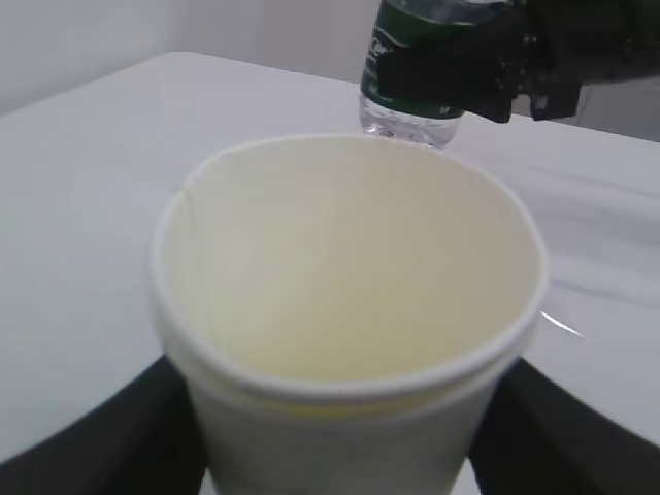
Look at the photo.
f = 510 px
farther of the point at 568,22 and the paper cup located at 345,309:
The point at 568,22
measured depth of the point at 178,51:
631 millimeters
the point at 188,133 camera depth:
435 millimeters
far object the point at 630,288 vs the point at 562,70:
The point at 630,288
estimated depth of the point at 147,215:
323 millimeters
